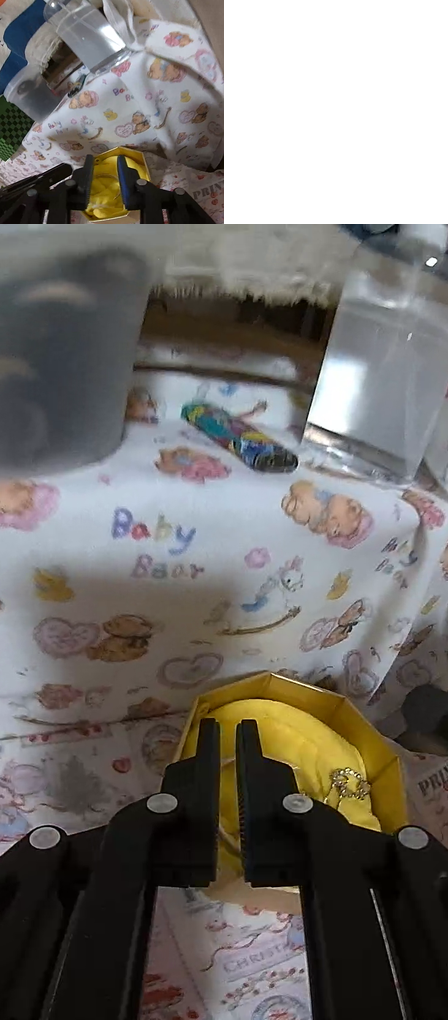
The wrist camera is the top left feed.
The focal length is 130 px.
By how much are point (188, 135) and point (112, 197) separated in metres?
0.154

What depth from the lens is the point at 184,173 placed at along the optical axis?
143 mm

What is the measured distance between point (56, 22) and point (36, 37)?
0.044 m

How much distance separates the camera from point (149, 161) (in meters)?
0.192

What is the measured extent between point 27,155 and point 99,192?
0.245 metres

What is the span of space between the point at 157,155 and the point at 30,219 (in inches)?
8.45

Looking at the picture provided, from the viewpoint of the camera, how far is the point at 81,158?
0.841 ft

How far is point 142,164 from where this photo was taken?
0.170 m

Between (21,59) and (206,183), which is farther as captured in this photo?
(21,59)

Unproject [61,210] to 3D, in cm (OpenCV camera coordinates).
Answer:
(-2.6, 5.1, 4.7)

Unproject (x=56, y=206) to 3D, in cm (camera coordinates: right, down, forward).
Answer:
(-3.0, 5.0, 5.0)

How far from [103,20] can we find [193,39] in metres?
0.112

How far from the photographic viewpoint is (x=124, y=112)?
0.563 ft

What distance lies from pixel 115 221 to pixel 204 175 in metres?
0.130

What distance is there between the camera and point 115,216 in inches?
4.21

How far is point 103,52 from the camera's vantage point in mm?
172

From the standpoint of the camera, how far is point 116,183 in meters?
0.173

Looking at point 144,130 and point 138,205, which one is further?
point 144,130

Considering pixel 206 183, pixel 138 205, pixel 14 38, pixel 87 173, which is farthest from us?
pixel 14 38

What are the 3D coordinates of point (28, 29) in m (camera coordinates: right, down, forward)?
(-0.141, -0.152, 0.152)

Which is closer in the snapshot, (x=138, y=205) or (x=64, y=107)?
(x=138, y=205)

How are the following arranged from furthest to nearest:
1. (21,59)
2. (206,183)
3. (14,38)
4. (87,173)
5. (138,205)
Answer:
(21,59) → (14,38) → (206,183) → (87,173) → (138,205)

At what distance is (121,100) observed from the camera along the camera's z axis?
162mm
